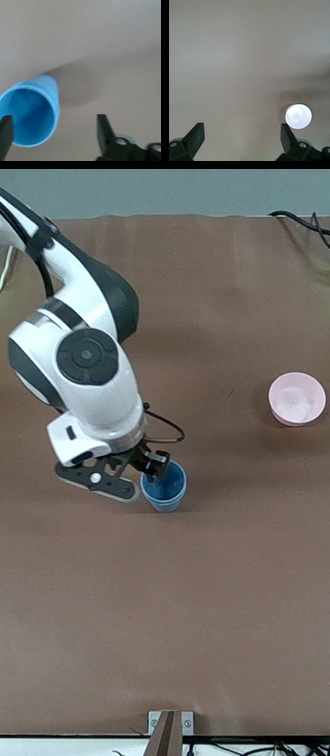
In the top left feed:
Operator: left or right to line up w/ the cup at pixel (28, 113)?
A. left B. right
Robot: A
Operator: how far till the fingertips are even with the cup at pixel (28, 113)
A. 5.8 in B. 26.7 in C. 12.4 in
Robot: A
